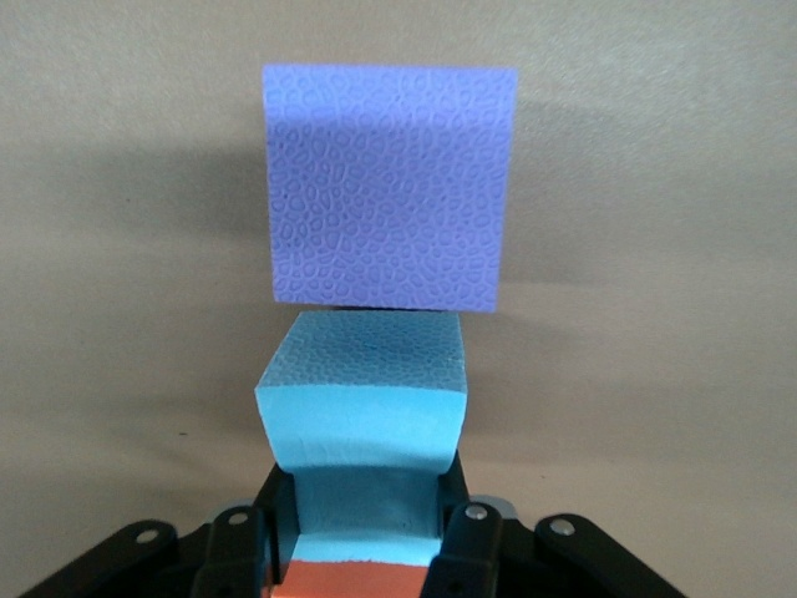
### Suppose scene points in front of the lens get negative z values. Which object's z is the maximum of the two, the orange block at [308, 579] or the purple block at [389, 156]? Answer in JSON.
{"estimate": "the purple block"}

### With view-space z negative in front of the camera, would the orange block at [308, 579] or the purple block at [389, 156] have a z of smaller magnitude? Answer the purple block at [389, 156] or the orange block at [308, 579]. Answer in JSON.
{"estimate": "the purple block"}

